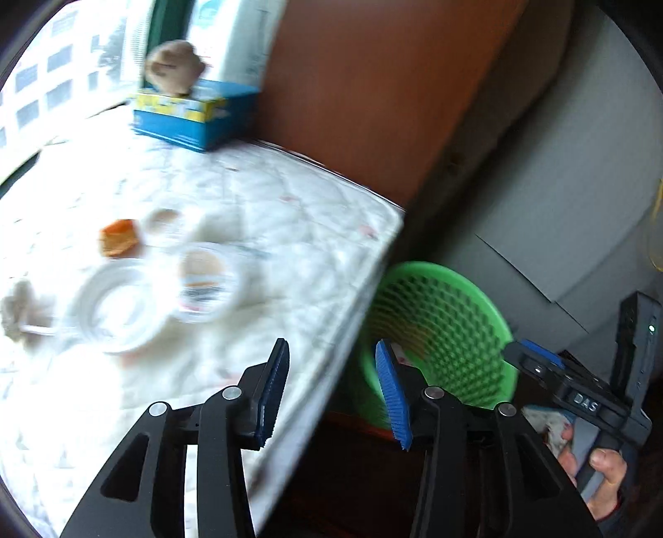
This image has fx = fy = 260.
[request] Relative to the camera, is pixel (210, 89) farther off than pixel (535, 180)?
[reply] no
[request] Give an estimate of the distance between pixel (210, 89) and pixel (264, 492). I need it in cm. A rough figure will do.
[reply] 52 cm
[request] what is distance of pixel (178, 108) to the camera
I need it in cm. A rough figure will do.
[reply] 26 cm
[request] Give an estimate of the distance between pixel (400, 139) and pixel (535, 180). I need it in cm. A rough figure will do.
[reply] 38 cm
